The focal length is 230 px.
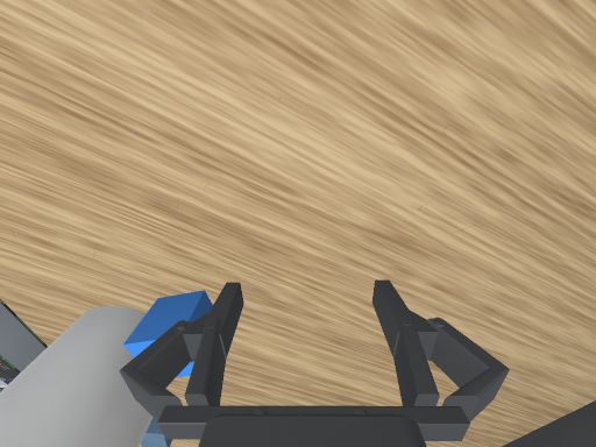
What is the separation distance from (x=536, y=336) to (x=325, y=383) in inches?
7.26

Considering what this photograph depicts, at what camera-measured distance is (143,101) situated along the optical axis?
0.381 feet

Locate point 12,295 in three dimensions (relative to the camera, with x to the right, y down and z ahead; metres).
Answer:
(-0.221, 0.055, 0.178)

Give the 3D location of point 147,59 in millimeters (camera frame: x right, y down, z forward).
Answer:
(-71, -77, 108)

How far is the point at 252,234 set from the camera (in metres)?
0.150

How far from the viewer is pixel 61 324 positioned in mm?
192

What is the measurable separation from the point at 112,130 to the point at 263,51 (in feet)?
0.294

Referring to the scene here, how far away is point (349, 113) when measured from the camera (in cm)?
11.7

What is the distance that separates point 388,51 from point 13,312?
0.320 m

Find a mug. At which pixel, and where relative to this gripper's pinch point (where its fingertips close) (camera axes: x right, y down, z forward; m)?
[77,389], offset (-0.133, 0.051, -0.015)

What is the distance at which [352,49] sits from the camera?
0.105 m

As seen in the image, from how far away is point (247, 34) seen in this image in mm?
103

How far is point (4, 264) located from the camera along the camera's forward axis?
16.5 centimetres

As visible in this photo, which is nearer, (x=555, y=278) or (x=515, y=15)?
(x=515, y=15)

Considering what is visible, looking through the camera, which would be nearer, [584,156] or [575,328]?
[584,156]

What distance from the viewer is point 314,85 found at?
112 mm

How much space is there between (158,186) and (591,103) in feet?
0.758

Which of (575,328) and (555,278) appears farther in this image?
(575,328)
